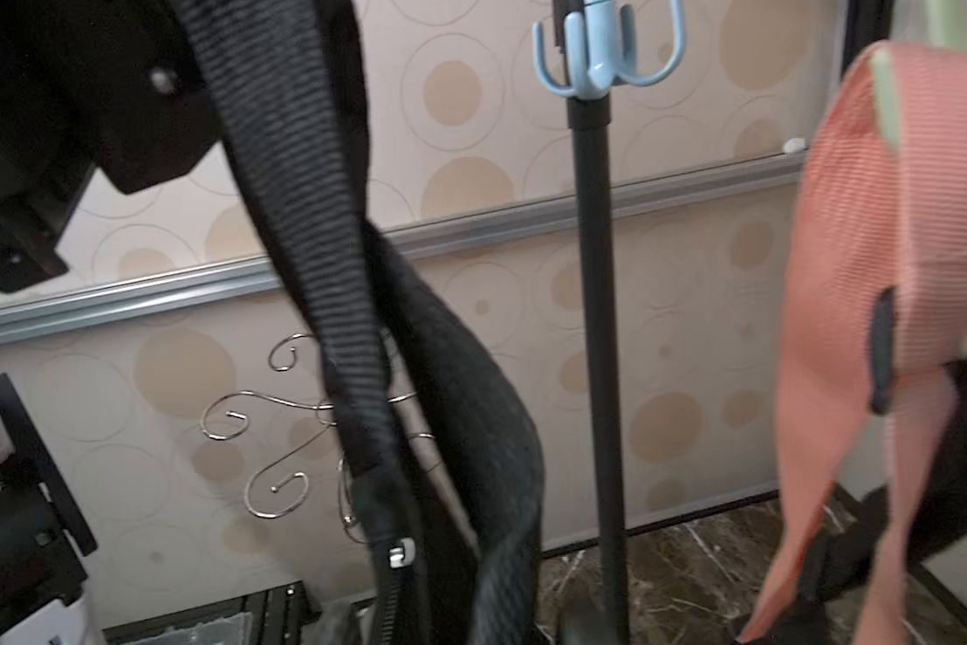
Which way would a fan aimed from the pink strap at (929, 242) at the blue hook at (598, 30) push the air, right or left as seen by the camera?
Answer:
left
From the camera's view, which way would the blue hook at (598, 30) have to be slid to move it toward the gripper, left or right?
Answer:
left
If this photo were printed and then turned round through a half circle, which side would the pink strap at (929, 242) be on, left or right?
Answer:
left
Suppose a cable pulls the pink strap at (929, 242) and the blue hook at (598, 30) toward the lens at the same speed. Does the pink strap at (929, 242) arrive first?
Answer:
yes
